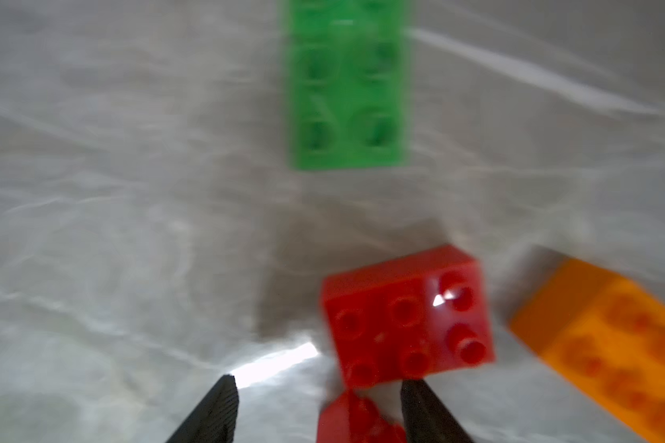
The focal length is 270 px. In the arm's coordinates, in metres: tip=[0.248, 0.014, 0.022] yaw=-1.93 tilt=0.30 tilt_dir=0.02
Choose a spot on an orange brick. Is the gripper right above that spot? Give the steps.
Orange brick: pixel (594, 325)
Going straight down, the gripper lands at: (318, 361)
Offset right in the picture ≈ 0.081 m
Offset up in the picture ≈ 0.031 m
Picture right, in the arm's axes = (cos(yaw), sin(yaw)) = (cos(-1.93), sin(-1.93)) = (-0.352, -0.936)
Picture up, in the arm's axes = (-sin(yaw), cos(yaw)) = (0.936, -0.352)
Move = offset right × picture right + offset up × picture up = 0.081 × (-0.352, -0.936) + 0.031 × (0.936, -0.352) = (0.001, -0.087) m
New position = tip + move = (0.248, 0.014) + (0.001, -0.087) = (0.249, -0.073) m
Length of the move = √(0.001² + (-0.087)²) = 0.087 m
Lined up (within 0.02 m)? 0.087 ≥ 0.02, so no
